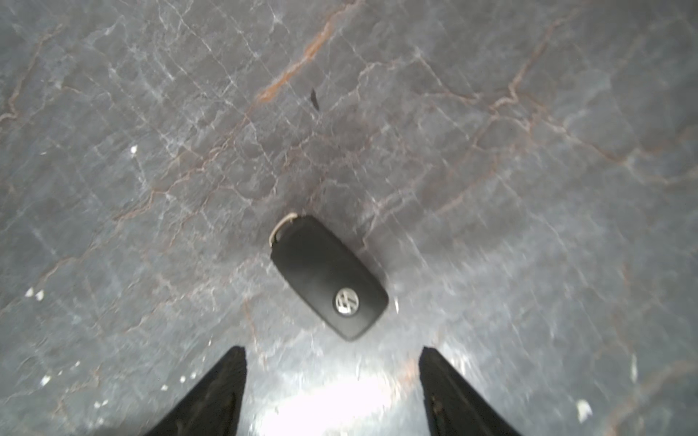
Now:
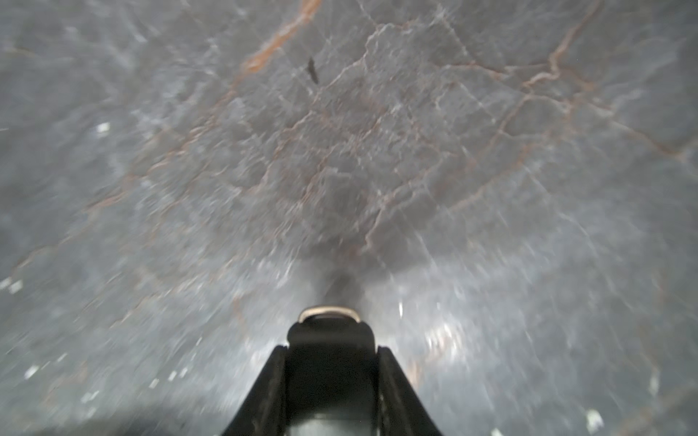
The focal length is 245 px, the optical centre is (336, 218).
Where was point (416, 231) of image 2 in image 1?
[407, 233]
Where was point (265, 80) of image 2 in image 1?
[275, 107]
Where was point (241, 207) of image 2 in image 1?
[253, 216]
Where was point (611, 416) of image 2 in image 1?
[598, 405]
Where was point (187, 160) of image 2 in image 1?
[205, 175]
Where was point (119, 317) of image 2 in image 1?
[135, 321]
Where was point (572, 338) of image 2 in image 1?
[554, 328]
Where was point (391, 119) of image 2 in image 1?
[381, 137]
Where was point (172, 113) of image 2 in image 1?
[194, 136]
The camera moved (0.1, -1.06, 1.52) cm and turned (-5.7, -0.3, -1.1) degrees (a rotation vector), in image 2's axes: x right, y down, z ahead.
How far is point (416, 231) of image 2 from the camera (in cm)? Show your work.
Same point in image 1: (407, 233)
Lens distortion: small
Without the rotation = (407, 233) rotated by (5.7, 0.3, 1.1) degrees = (408, 210)
Shift in y = 210 - 231 = -21 px
Pixels from centre = 210 - 218 = -8 px
Depth = (focal length * move down - pixels from centre * move ahead) / shift = (245 * (-1.06) - (-8) * 1.52) / (-21) = (-259.7 - (-12.16)) / (-21) = -247.54 / (-21) = 11.8 cm
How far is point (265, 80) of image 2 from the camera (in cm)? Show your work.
Same point in image 1: (275, 107)
Lens distortion: small, but non-square pixels can throw off triangulation
Depth ~ 11.1 cm
